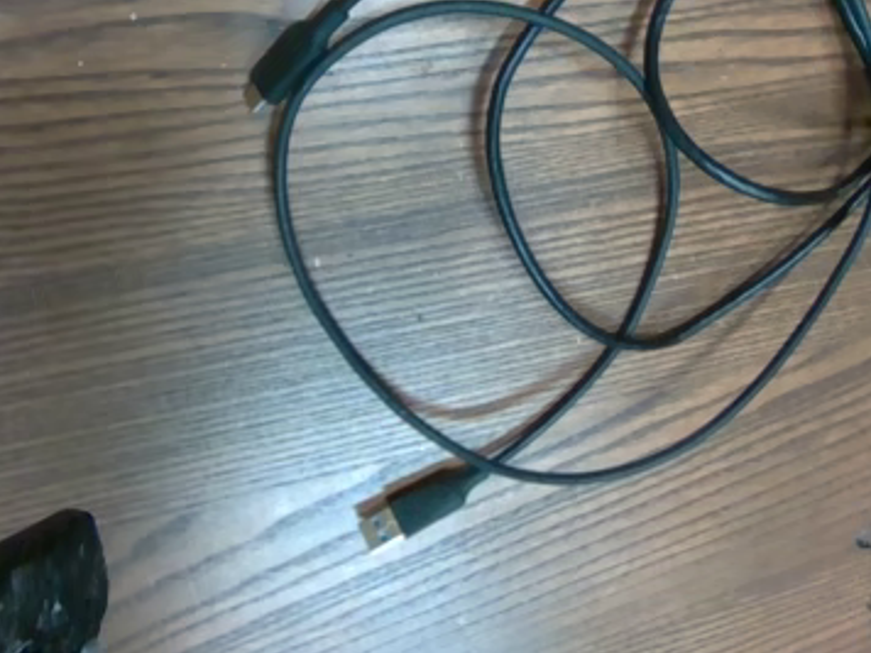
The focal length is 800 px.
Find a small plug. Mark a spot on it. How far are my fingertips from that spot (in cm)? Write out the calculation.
Where the fingertips would meet: pixel (493, 559), depth ≈ 9.5 cm
Small plug: pixel (414, 505), depth ≈ 28.6 cm
Forward = object depth - fingertip depth = 28.6 - 9.5 = 19.1 cm
Right of the fingertips ≈ -3.0 cm
Down from the fingertips ≈ 4.8 cm
Total distance = √(forward² + right² + down²) = √(19.1² + (-3.0)² + 4.8²) = 19.9 cm
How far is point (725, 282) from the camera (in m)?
0.301
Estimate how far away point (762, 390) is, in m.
0.315
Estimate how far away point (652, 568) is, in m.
0.339
